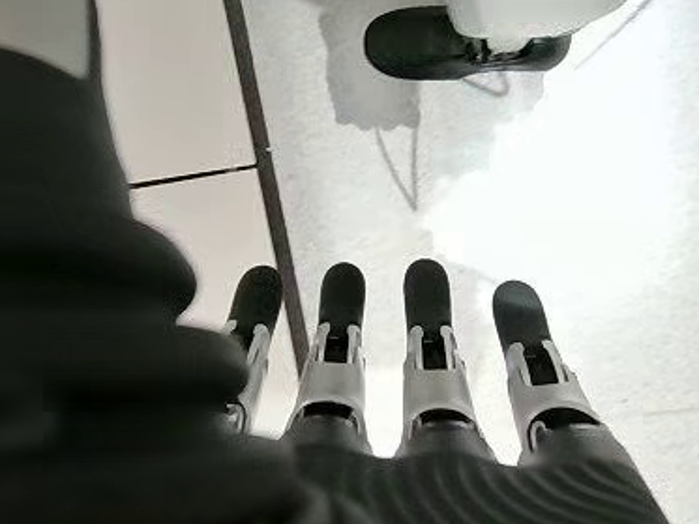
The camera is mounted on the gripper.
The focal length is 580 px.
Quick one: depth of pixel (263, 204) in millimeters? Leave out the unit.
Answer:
534
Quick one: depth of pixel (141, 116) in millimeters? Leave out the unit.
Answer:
370
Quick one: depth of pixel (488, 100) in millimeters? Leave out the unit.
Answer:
526
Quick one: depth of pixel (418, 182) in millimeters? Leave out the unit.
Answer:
555
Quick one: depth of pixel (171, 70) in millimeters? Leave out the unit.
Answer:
410
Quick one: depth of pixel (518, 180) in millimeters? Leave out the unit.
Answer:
536
